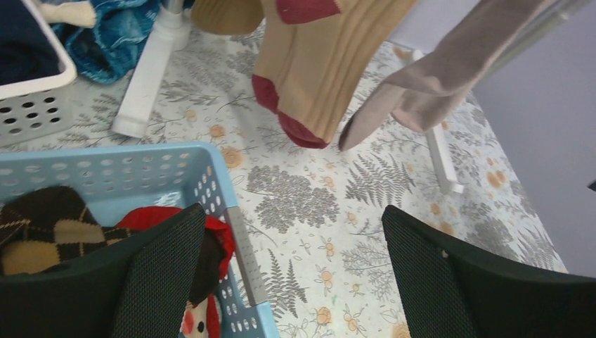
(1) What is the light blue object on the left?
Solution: A plastic basket
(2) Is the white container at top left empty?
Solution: No, it has dark cloth in it.
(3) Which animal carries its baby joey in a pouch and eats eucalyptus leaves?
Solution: A koala carries its joey in a pouch and eats eucalyptus leaves.
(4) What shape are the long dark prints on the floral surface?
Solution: Like fern leaves
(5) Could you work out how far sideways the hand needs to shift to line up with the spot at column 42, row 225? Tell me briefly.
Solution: Should be 20.5 centimetres left.
